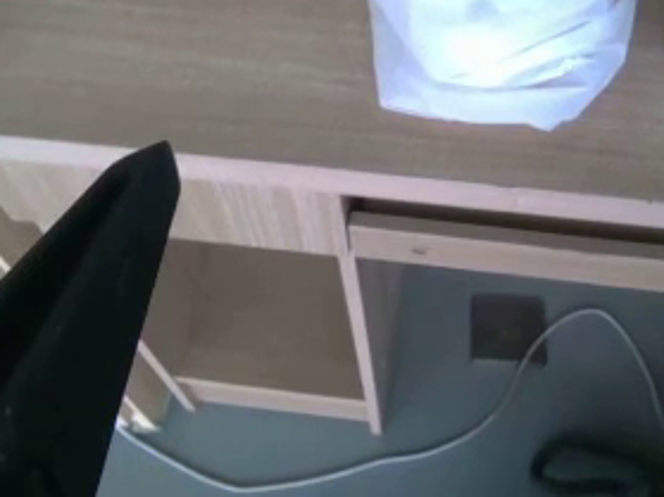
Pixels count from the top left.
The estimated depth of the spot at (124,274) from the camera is 4.4 in.
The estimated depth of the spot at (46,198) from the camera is 23.6 in.
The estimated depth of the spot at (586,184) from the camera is 18.3 in.
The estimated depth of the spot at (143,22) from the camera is 22.1 in.
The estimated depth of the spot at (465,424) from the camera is 42.3 in.
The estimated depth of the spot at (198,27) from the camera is 21.8 in.
